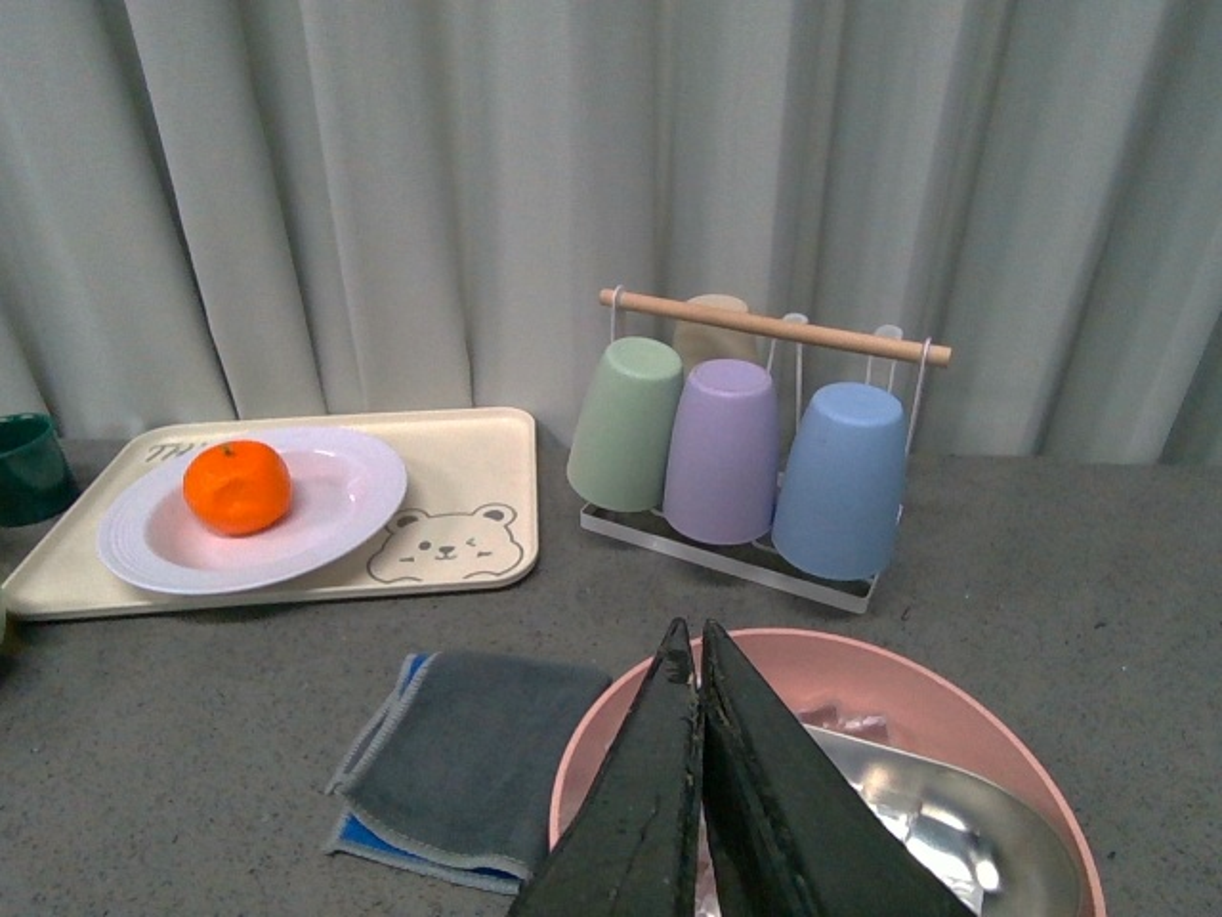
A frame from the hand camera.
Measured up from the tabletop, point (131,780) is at 0.0 cm.
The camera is 35.6 cm above the tabletop.
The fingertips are 28.6 cm off the tabletop.
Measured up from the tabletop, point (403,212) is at 22.4 cm.
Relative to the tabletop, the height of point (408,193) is 23.9 cm.
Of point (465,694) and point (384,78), point (384,78) is higher.
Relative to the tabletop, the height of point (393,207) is 22.8 cm.
